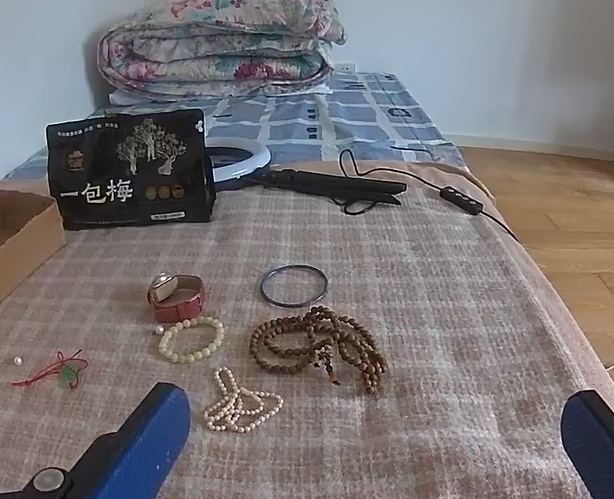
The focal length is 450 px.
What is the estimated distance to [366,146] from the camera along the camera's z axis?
2.890 ft

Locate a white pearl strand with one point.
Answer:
[240, 409]

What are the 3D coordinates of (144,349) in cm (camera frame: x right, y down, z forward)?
(-15.3, 9.1, 39.2)

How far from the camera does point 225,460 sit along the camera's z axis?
0.296 m

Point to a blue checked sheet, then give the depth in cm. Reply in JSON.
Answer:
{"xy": [309, 121], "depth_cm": 106.5}

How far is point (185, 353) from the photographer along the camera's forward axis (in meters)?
0.389

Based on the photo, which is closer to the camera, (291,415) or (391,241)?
(291,415)

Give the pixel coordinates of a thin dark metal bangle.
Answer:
(293, 285)

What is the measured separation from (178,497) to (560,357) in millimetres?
341

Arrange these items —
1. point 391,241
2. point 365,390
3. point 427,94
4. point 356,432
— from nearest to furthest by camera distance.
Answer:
point 356,432 < point 365,390 < point 391,241 < point 427,94

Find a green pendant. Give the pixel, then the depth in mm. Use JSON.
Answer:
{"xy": [68, 373], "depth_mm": 363}

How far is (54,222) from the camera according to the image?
52.7 cm

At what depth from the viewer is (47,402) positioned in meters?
0.333

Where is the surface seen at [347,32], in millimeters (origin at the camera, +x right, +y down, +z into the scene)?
(138, -853, 1615)

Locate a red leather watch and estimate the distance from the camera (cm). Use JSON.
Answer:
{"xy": [177, 297], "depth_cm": 45.9}

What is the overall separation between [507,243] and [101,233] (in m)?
0.550

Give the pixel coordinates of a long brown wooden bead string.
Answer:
(320, 346)

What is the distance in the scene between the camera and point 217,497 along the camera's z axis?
270mm

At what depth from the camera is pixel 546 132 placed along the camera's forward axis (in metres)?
1.799

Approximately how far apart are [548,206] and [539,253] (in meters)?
0.345

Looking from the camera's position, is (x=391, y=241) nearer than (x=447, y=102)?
Yes

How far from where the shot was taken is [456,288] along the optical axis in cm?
45.5

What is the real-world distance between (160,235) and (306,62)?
0.896m
